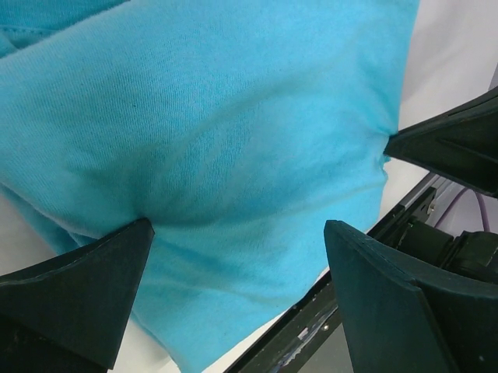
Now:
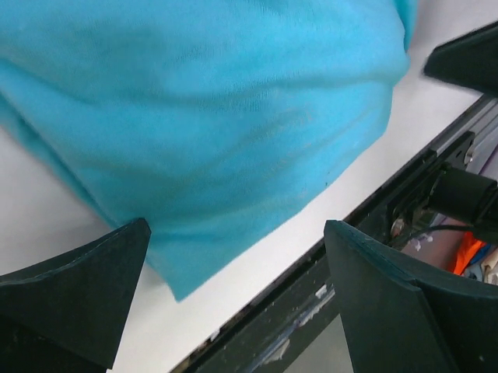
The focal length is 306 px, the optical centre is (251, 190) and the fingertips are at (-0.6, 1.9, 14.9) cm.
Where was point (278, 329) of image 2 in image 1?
[265, 370]
